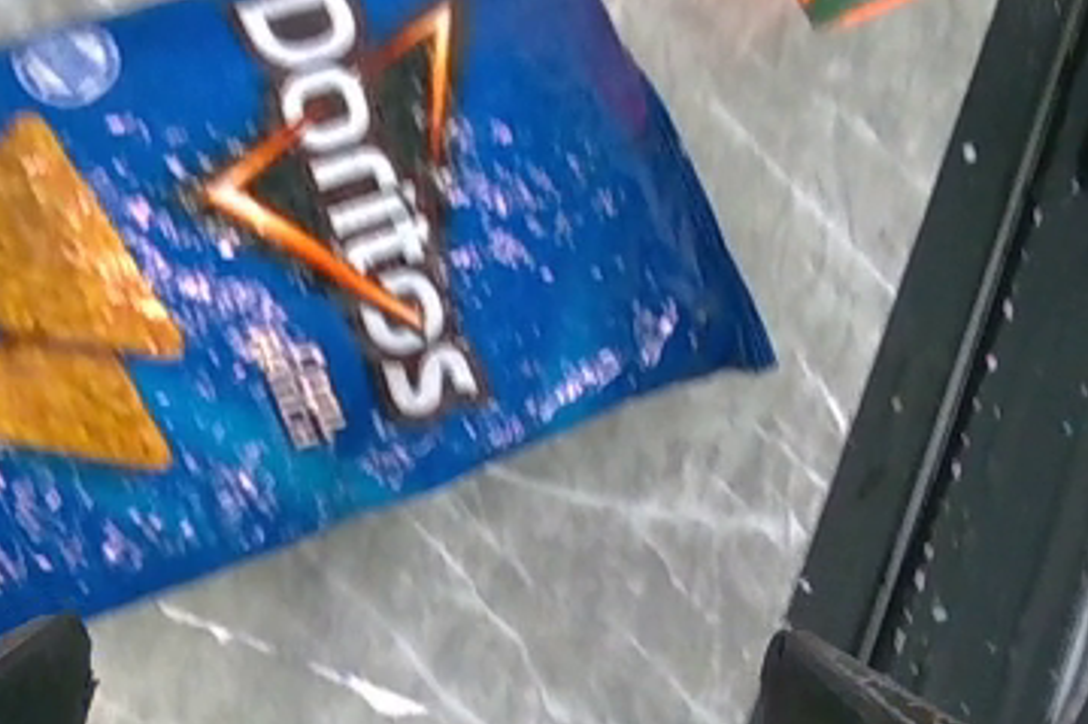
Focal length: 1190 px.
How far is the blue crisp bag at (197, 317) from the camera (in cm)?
34.3
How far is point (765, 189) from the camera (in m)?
0.409
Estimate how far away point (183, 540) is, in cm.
33.9
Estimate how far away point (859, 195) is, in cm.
41.5
